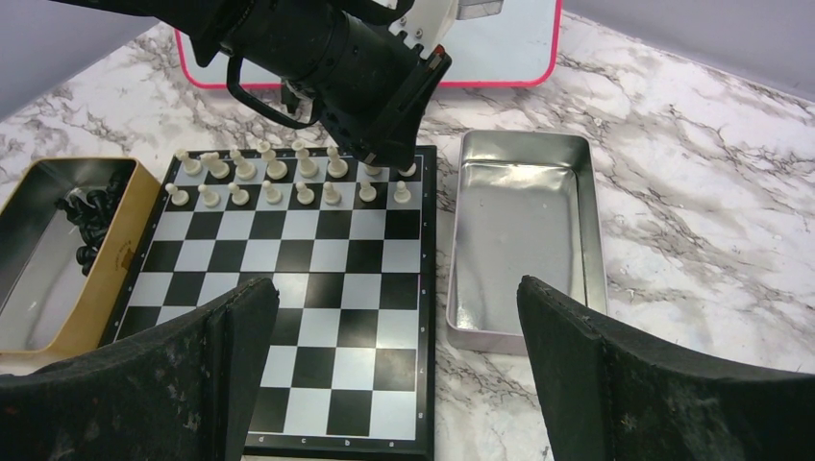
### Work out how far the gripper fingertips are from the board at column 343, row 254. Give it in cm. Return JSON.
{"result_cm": 22.7}

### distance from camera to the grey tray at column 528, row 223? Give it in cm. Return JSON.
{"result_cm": 38.7}

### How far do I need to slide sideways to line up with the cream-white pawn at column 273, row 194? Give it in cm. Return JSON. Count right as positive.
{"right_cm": -12.4}

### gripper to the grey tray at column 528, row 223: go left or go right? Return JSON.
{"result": "right"}

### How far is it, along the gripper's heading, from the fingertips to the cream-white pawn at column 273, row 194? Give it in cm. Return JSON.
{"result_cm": 20.2}

